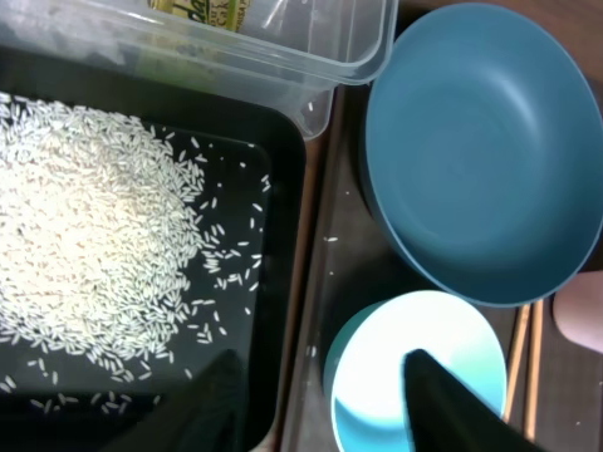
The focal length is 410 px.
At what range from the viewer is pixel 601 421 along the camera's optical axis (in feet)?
1.109

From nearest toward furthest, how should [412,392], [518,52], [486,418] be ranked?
[486,418] → [412,392] → [518,52]

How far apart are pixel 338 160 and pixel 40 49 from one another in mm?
175

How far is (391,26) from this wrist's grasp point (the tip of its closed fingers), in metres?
0.153

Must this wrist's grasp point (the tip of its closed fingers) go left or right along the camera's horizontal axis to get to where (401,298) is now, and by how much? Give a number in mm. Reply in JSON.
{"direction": "right", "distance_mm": 54}

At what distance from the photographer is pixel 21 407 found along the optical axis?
0.716ft

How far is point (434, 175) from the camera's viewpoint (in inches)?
11.81

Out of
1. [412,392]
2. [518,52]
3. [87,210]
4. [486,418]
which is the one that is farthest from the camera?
[518,52]

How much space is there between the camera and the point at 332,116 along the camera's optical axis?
0.281m

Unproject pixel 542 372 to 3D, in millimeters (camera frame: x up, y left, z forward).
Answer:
(-120, -197, 322)

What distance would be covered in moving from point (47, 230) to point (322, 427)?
20.3 cm

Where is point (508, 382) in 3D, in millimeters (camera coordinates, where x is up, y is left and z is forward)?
(-122, -162, 309)

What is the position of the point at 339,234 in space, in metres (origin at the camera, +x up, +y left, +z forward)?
(-0.006, -0.026, 0.276)

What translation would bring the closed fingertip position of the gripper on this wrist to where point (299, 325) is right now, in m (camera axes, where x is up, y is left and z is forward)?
(-0.031, 0.005, 0.170)

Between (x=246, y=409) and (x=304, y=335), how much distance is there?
0.183 ft

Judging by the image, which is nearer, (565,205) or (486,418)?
(486,418)

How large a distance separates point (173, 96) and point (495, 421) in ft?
0.703

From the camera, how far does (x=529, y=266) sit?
0.291m

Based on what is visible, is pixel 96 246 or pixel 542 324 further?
pixel 542 324

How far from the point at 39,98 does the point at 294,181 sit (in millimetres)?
147

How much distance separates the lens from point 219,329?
0.250 metres

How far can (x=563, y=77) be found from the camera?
0.292 meters

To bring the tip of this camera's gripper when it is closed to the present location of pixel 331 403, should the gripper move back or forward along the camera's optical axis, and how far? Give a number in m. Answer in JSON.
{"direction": "forward", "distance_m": 0.134}

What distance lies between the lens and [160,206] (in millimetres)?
243

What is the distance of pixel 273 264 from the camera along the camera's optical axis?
0.255 m

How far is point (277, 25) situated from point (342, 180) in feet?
0.365

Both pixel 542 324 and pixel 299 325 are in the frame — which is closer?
pixel 299 325
